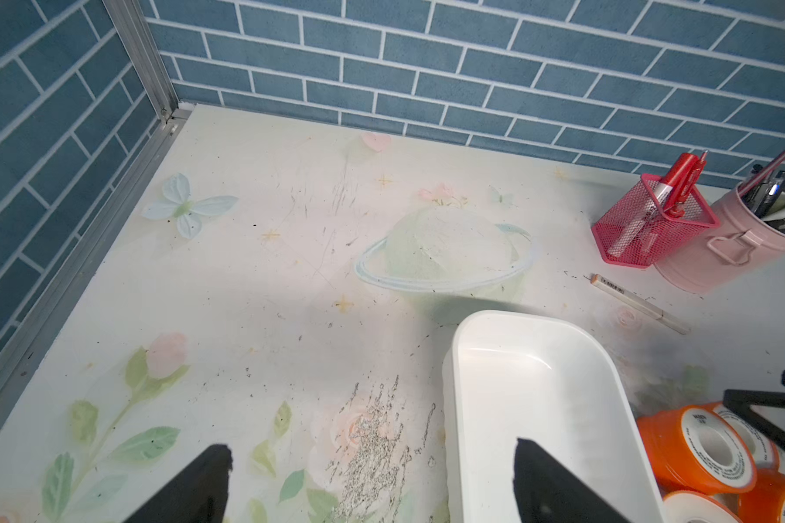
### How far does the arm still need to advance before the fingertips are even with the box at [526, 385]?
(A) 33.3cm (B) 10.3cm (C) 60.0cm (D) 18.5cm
(D) 18.5cm

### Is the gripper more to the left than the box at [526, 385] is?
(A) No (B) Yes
(B) Yes

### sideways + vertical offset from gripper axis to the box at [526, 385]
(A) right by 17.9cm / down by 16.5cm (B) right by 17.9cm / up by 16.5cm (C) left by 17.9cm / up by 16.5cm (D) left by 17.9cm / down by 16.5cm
(A) right by 17.9cm / down by 16.5cm

